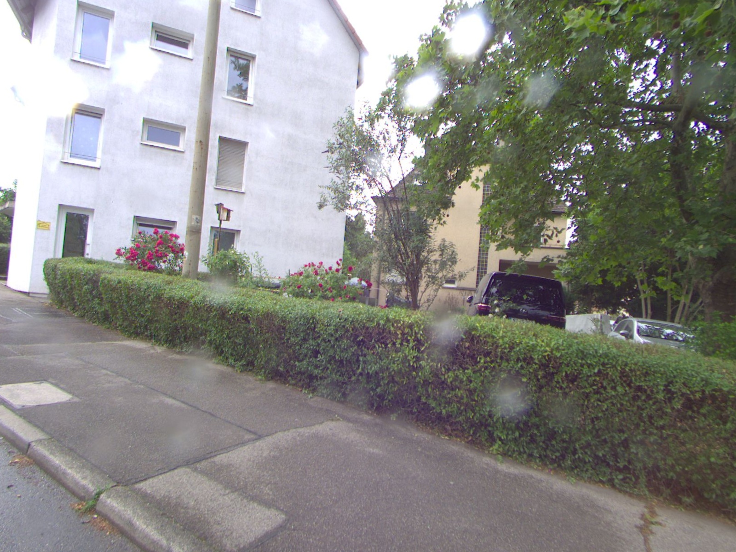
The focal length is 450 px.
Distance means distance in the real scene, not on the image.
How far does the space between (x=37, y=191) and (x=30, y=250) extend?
155 centimetres

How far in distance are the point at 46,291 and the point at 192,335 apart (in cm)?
810

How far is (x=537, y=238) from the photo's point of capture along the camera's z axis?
7515 millimetres

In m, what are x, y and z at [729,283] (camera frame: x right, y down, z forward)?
(6.00, 0.12, 7.66)

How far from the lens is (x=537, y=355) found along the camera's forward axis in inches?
145

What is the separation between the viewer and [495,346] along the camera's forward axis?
4015mm

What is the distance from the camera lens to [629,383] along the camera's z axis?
341cm

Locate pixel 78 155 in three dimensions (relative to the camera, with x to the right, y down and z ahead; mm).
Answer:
(-8080, -3234, 12611)

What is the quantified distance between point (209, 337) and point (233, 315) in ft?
2.43

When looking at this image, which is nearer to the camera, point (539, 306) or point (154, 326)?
point (154, 326)

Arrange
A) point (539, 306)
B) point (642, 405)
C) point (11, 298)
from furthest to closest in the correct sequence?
point (11, 298) → point (539, 306) → point (642, 405)

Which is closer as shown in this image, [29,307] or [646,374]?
[646,374]

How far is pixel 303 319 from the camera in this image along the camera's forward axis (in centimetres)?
519

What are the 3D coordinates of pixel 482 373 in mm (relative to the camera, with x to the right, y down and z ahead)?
(1005, 826, 3990)

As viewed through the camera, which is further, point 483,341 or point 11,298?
point 11,298

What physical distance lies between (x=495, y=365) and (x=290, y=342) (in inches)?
96.6

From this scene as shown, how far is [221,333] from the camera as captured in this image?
6.16 m

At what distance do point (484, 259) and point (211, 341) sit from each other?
22.2 meters

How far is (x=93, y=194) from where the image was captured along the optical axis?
12563 mm

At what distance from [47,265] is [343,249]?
8424 millimetres

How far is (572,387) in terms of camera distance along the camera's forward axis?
3581 millimetres

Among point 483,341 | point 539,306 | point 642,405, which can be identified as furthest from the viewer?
point 539,306

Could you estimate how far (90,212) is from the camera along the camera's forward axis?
501 inches
